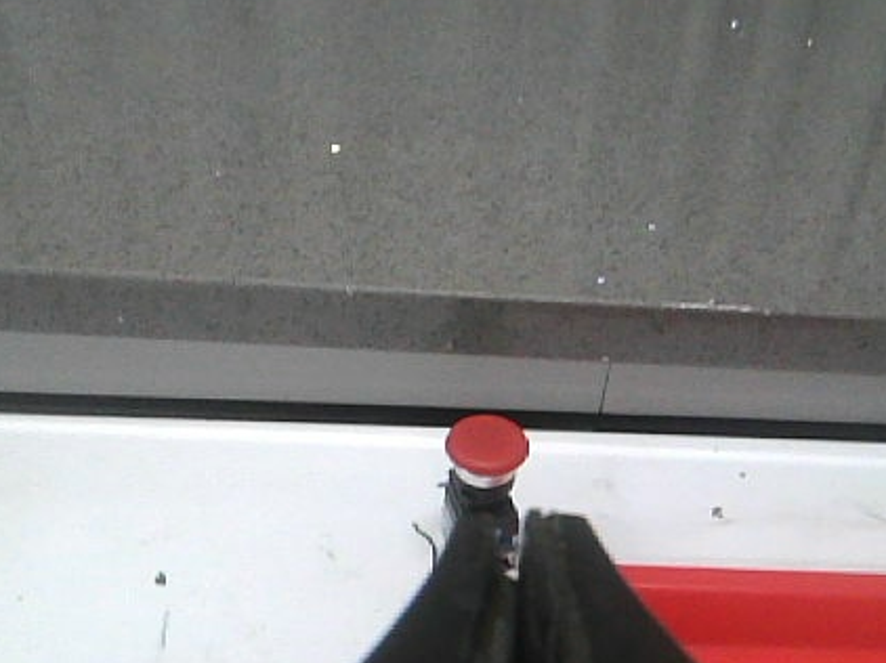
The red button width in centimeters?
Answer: Maybe 3.3 cm.
